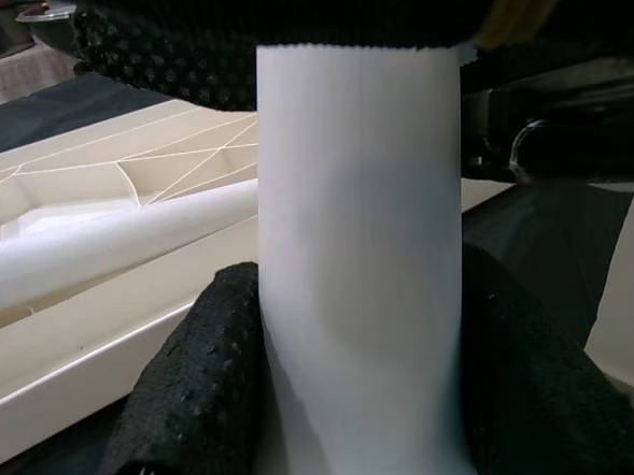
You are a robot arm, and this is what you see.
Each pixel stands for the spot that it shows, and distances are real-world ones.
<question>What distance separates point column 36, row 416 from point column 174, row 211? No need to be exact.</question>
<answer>Approximately 122 millimeters.</answer>
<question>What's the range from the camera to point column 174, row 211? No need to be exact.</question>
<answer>Its depth is about 259 millimeters.</answer>
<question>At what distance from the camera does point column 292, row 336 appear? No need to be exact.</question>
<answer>Roughly 70 millimeters from the viewpoint.</answer>
